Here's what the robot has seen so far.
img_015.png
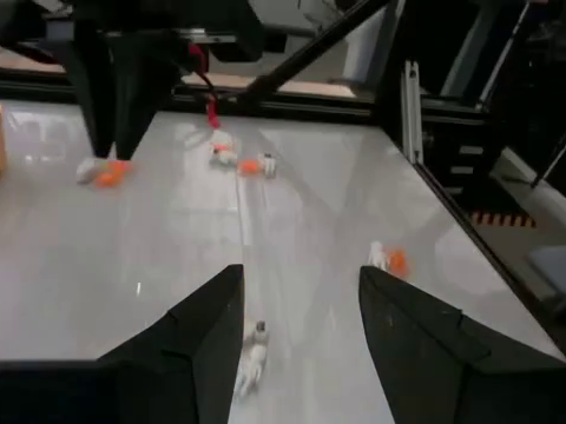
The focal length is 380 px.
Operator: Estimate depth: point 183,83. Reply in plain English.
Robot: Point 183,83 lies at roughly 0.563 meters from the camera.
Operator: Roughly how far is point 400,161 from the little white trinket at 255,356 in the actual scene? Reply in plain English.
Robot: The segment joining point 400,161 and the little white trinket at 255,356 has a length of 0.371 meters.
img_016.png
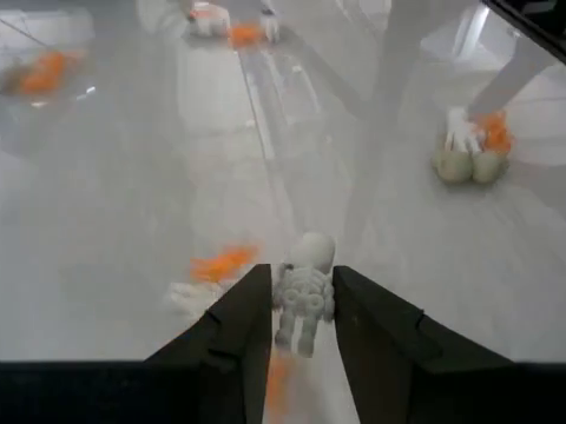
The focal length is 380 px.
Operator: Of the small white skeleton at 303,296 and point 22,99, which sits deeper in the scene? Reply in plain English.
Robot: Of the two, the small white skeleton at 303,296 and point 22,99, the farther is point 22,99.
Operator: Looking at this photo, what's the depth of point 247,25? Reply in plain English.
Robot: In camera coordinates, point 247,25 has a depth of 0.317 meters.
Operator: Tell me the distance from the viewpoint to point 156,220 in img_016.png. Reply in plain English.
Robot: Looking through the camera, point 156,220 in img_016.png is about 0.185 meters away.
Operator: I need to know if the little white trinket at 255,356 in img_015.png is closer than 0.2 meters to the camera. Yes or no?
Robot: No.
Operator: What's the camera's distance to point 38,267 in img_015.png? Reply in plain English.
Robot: The camera sees point 38,267 in img_015.png at a depth of 0.287 meters.
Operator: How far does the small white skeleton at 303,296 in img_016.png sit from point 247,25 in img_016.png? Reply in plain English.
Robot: The distance separating point 247,25 in img_016.png and the small white skeleton at 303,296 in img_016.png is roughly 0.281 meters.
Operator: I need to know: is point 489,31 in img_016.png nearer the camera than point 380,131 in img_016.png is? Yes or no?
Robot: No.
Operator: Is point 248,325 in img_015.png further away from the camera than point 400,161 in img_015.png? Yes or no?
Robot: No.
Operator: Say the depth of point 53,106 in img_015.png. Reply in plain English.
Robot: The depth of point 53,106 in img_015.png is 0.495 meters.
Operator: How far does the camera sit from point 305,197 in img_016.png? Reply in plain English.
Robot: From the lens, point 305,197 in img_016.png is about 0.197 meters away.
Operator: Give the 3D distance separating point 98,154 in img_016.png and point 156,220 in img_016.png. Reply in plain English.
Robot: Taking depth into account, point 98,154 in img_016.png and point 156,220 in img_016.png are 0.064 meters apart.
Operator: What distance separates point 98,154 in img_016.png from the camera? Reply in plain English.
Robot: The range from the camera to point 98,154 in img_016.png is 0.215 meters.
